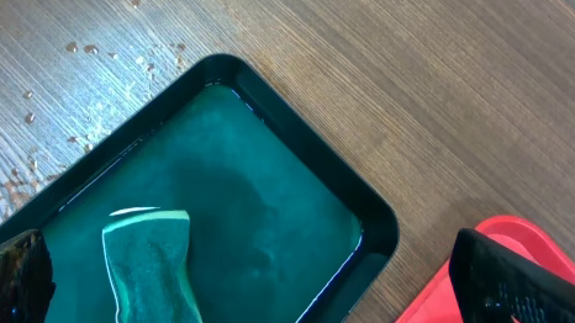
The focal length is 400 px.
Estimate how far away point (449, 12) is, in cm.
39.8
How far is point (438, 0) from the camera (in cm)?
40.0
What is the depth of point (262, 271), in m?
0.285
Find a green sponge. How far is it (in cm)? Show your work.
Pixel: (146, 238)
Endpoints: (109, 277), (185, 267)
Apparent size = √((185 - 109)² + (277 - 267)²) = 77 px
Actual size ≈ 4.8 cm
Distance from the camera = focal length · actual size / apparent size = 400 · 4.8 / 77 = 24.9 cm
